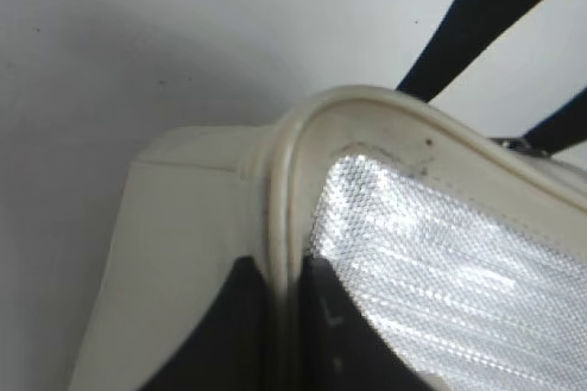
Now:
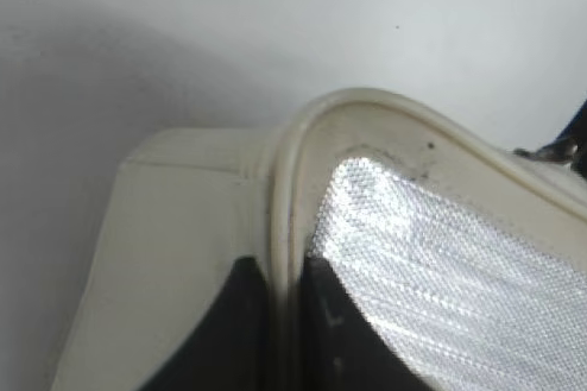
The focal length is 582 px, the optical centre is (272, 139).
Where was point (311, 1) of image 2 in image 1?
out of view
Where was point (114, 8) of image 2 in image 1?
[133, 2]
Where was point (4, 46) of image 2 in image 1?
[24, 40]
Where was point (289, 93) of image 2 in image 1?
[306, 87]
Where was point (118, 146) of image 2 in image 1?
[136, 140]
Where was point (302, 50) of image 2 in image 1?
[319, 45]
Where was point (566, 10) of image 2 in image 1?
[585, 5]
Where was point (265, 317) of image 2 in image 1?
on the gripper
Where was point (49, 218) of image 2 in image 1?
[68, 210]
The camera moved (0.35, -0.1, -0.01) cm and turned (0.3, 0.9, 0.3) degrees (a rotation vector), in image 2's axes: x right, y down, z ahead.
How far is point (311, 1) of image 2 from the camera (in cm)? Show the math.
In image 1: out of view, so can't triangulate
Depth by eye ≈ 30.5 cm
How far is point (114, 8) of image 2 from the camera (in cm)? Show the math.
In image 1: (133, 2)
Lens distortion: small
With the camera's turn undone = (133, 2) rotated by (-0.3, -0.9, -0.3) degrees = (123, 5)
Parallax in x = 123 - 114 = 9 px, too small to triangulate
Depth by eye ≈ 26.8 cm
